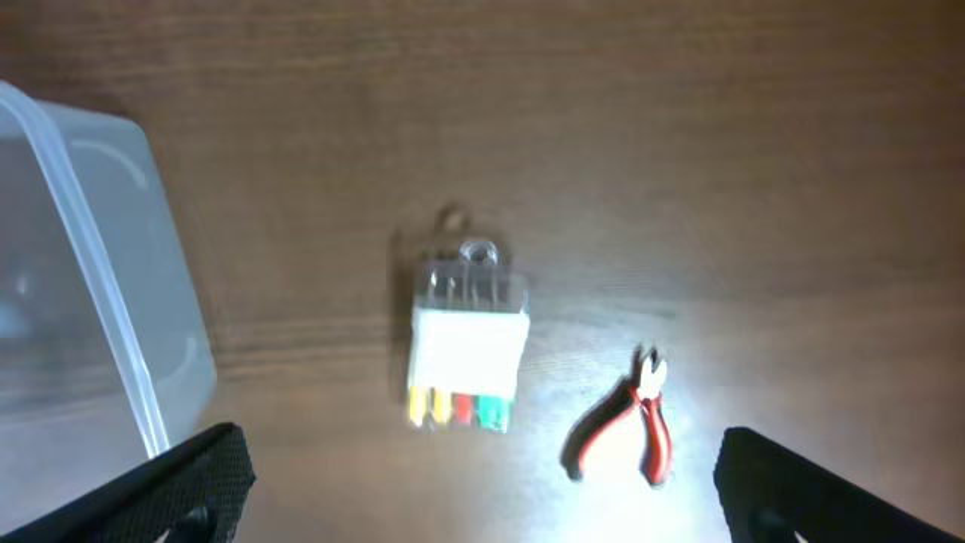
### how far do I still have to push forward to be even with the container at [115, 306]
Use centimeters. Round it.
around 9 cm

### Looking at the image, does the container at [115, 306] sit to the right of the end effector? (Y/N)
N

